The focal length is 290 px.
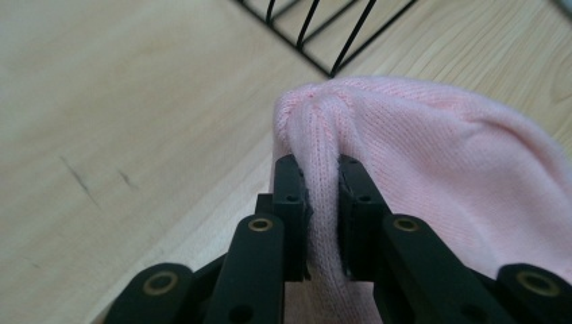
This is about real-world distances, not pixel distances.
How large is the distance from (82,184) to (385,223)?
0.178 m

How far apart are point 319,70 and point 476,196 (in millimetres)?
127

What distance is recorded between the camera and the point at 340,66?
0.204 metres

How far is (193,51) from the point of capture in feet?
0.672

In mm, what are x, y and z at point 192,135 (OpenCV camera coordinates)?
(-60, -17, 186)

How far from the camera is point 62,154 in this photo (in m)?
0.178

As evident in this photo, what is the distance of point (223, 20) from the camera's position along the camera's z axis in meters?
0.214

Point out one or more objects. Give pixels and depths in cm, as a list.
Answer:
- pink hat (431, 176): 16.8 cm

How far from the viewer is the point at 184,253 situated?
0.164m

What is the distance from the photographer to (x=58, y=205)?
169mm

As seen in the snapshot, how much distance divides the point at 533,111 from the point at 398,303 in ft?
0.681

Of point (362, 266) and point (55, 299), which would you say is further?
point (55, 299)

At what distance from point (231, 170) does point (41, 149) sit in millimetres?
118

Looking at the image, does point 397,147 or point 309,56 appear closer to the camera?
point 397,147

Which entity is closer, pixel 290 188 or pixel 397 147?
pixel 290 188

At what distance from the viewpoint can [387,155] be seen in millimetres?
155

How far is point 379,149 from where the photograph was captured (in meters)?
0.151

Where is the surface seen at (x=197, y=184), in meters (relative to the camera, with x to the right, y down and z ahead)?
(-0.054, 0.013, 0.177)
